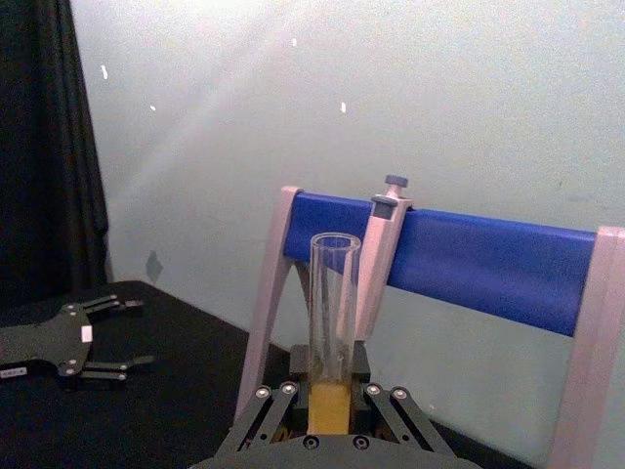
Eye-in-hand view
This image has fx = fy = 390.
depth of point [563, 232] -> 251 millimetres.
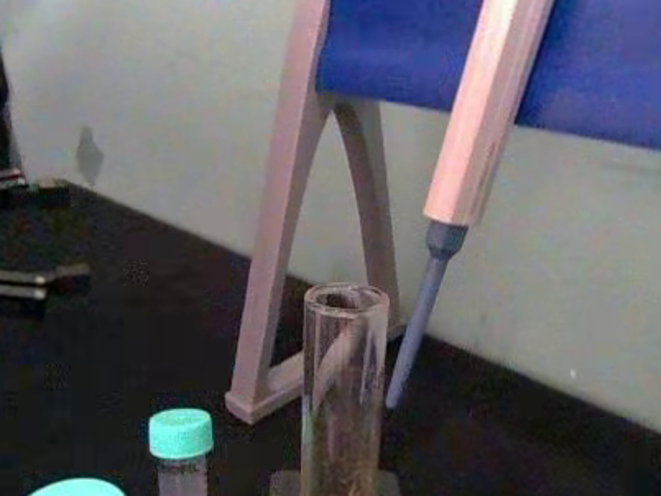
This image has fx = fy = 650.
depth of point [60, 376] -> 447 millimetres.
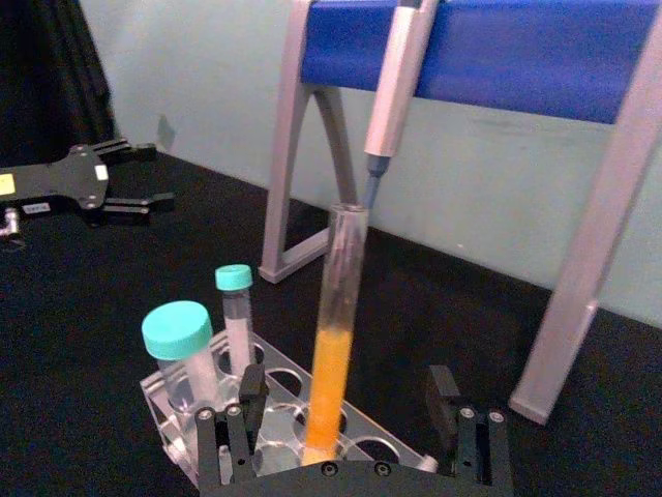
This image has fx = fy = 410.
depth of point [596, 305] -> 401 millimetres.
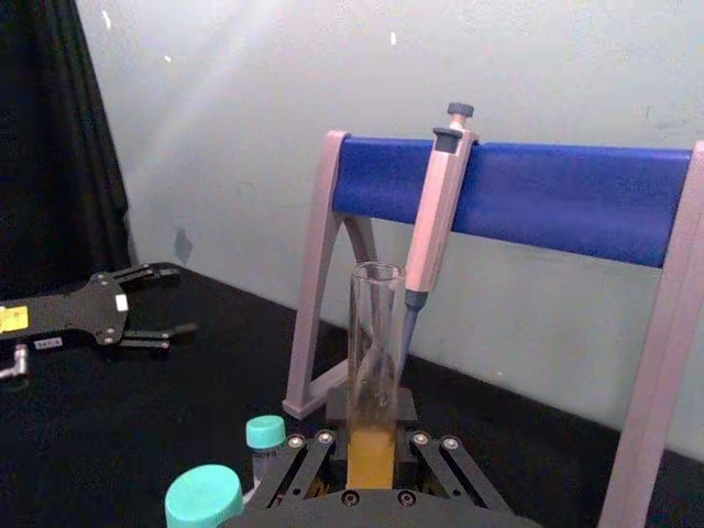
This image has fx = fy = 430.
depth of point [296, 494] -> 113 millimetres.
